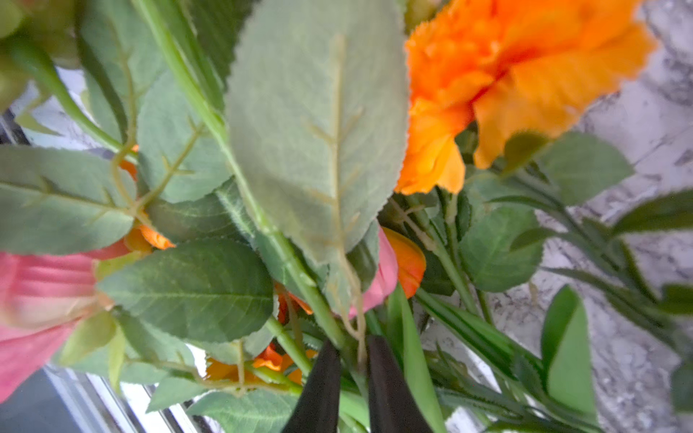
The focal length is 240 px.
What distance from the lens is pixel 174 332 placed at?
78 mm

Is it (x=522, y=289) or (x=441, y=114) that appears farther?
(x=522, y=289)

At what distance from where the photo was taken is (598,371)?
0.484ft

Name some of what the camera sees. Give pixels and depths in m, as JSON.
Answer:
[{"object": "flowers", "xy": [517, 74], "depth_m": 0.062}, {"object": "stem", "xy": [330, 330], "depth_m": 0.086}]

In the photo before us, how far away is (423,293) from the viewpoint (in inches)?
5.03

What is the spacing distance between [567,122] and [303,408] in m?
0.10

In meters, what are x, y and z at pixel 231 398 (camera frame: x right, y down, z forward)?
(-0.060, 0.088, 0.123)

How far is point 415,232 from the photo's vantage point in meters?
0.12

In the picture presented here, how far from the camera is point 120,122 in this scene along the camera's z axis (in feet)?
0.29

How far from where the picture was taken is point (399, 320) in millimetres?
96

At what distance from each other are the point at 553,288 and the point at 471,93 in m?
0.14

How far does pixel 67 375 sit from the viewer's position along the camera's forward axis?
0.20 m

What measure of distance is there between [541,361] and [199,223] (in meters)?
0.15

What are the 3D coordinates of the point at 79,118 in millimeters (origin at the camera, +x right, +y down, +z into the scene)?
(-96, -32, 87)

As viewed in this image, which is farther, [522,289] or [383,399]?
[522,289]

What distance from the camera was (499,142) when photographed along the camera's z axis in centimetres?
6.9

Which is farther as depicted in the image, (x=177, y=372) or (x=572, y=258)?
(x=572, y=258)

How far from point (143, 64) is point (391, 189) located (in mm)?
93
